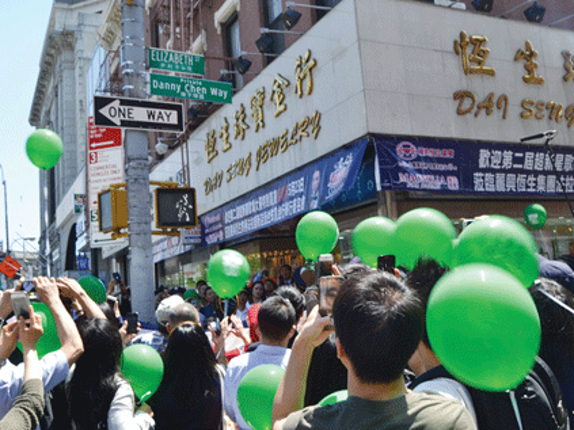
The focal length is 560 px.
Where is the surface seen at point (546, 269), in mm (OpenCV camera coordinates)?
(1622, 340, 3555)

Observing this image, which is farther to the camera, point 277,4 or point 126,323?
point 277,4

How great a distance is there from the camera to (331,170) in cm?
1060

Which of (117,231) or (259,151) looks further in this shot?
(259,151)

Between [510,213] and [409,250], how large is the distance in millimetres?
9113

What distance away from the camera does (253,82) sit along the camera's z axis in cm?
1367

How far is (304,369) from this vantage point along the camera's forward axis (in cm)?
209

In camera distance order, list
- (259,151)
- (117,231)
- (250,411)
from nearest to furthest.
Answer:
(250,411) → (117,231) → (259,151)

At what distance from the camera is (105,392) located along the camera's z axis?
3017 mm

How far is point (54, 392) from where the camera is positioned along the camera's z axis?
10.3ft

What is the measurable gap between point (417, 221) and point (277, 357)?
1.27 metres

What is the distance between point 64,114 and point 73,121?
86 cm

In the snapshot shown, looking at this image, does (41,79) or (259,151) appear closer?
(259,151)

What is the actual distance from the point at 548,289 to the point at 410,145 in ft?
24.9

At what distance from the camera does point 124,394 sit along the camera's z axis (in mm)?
3035

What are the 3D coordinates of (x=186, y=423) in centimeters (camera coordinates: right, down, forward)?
(-61, 126, 339)

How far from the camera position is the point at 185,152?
17.6 m

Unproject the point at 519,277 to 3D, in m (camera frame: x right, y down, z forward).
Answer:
(1.19, 0.32, 2.92)

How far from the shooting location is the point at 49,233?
54.1 m

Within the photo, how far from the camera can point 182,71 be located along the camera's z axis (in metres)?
7.91

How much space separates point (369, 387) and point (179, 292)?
381 inches

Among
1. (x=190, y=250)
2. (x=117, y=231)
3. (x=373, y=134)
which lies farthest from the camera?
(x=190, y=250)

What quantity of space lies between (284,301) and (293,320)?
0.14 m
